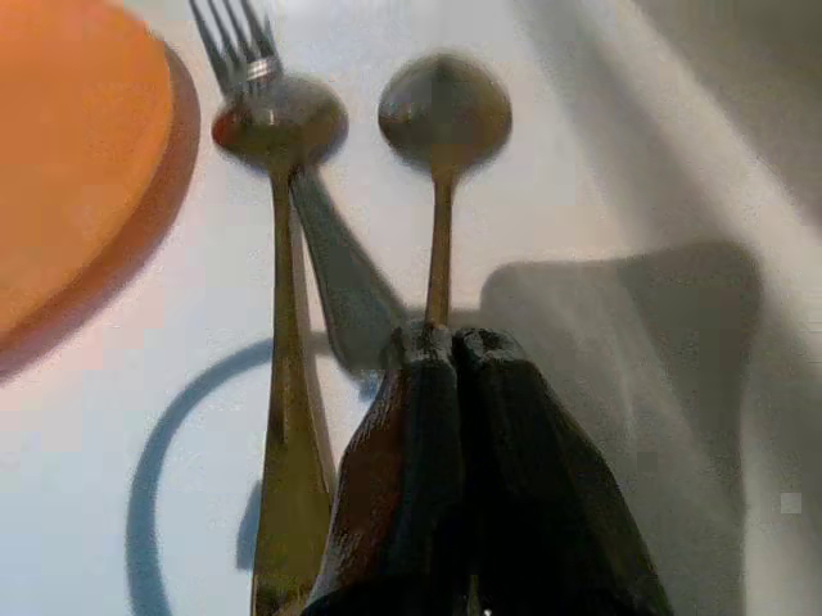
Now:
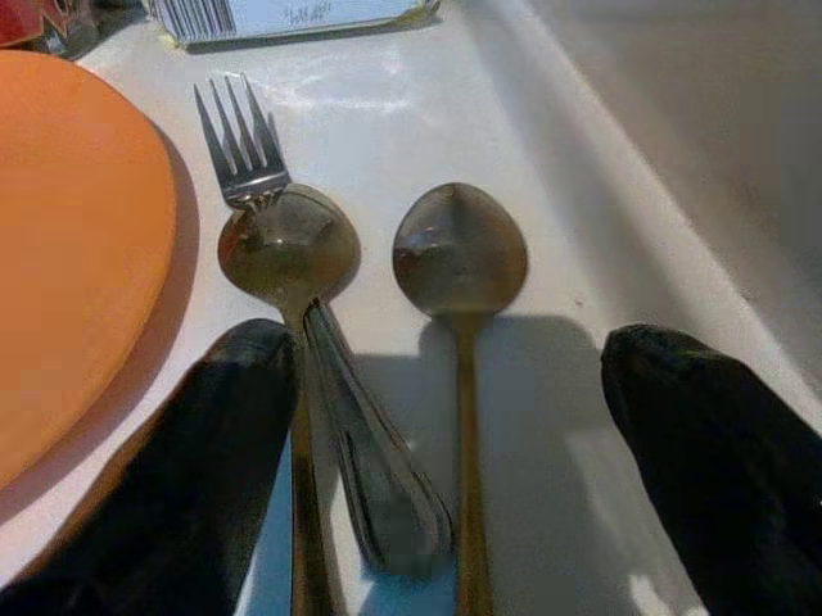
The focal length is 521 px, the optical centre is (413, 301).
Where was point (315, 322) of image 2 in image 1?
[302, 183]
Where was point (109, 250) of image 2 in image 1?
[116, 139]
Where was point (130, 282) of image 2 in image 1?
[133, 160]
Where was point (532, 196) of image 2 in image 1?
[516, 59]
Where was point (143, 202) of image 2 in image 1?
[145, 97]
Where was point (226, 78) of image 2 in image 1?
out of view
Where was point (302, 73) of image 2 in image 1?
out of view
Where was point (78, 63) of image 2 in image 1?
out of view
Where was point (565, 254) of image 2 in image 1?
[546, 104]
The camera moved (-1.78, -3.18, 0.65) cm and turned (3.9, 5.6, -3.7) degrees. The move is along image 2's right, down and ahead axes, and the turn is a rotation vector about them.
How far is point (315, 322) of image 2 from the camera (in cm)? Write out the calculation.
Match in image 1: (302, 183)
Lens distortion: small
Corrected for the turn = (302, 183) rotated by (-3.9, -5.6, 3.7) degrees = (256, 209)
Parallax in y = 209 - 322 = -113 px
Pixels from centre = 209 - 301 = -92 px
Depth = (focal length * move down - pixels from centre * move ahead) / parallax = (521 * (-3.18) - (-92) * 0.65) / (-113) = (-1656.78 - (-59.8)) / (-113) = -1596.98 / (-113) = 14.1 cm
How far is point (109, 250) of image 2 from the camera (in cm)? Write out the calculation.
Match in image 1: (116, 139)
Lens distortion: small
Corrected for the turn = (116, 139) rotated by (-3.9, -5.6, 3.7) degrees = (62, 147)
Parallax in y = 147 - 250 = -103 px
Pixels from centre = 147 - 301 = -154 px
Depth = (focal length * move down - pixels from centre * move ahead) / parallax = (521 * (-3.18) - (-154) * 0.65) / (-103) = (-1656.78 - (-100.1)) / (-103) = -1556.68 / (-103) = 15.1 cm
